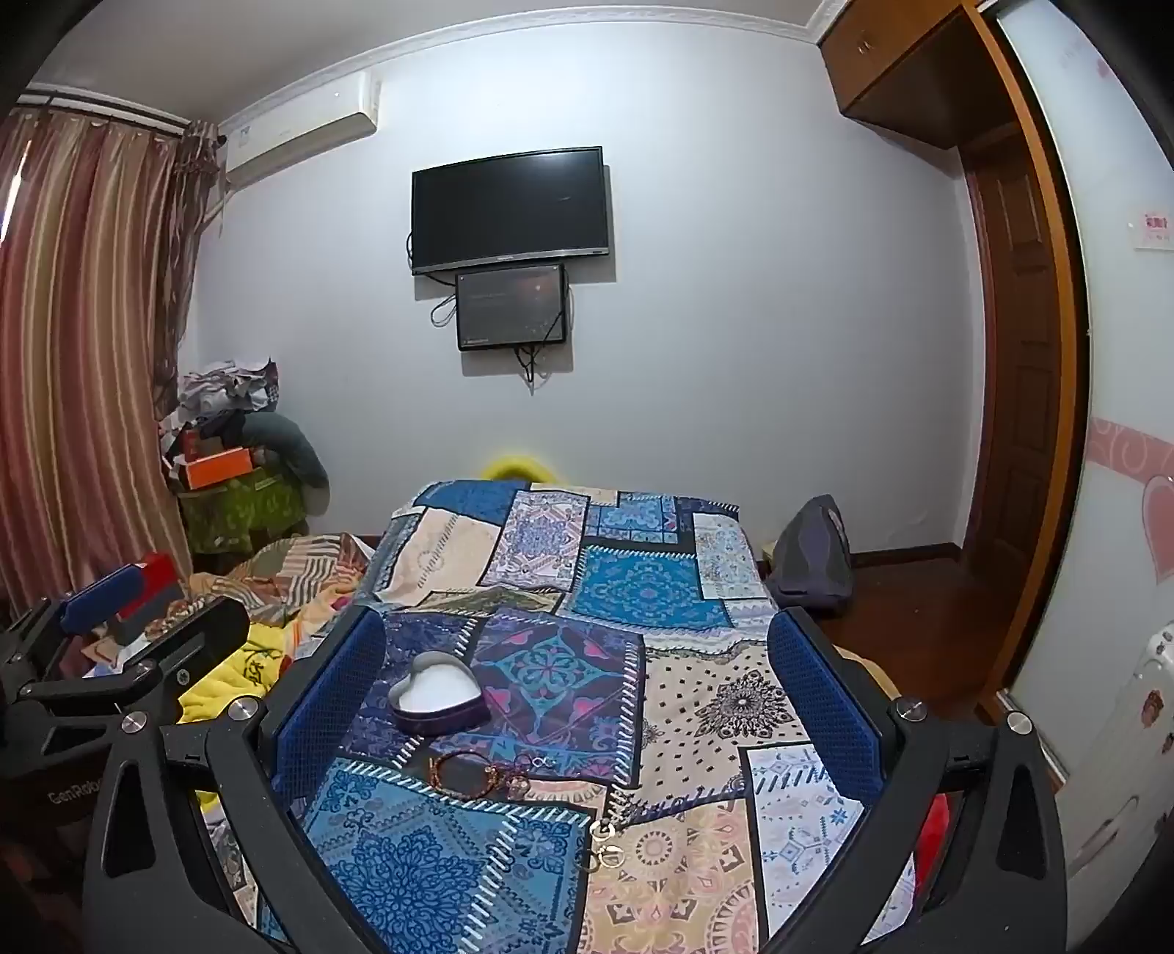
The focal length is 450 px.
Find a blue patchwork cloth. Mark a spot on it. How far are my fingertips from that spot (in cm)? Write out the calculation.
Where the fingertips would meet: pixel (576, 610), depth ≈ 12.9 cm
Blue patchwork cloth: pixel (486, 501), depth ≈ 101.0 cm
Ahead = object depth − fingertip depth = 101.0 − 12.9 = 88.1 cm
Right of the fingertips ≈ -19.4 cm
Down from the fingertips ≈ 0.0 cm
Straight-line distance = √(ahead² + right² + down²) = √(88.1² + (-19.4)² + 0.0²) = 90.2 cm
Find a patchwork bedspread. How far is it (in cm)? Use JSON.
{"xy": [629, 591], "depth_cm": 78.1}
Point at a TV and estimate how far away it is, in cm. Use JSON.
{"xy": [523, 207], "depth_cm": 140.2}
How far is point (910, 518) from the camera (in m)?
1.664
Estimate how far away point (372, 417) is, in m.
1.728
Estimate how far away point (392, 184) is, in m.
1.454
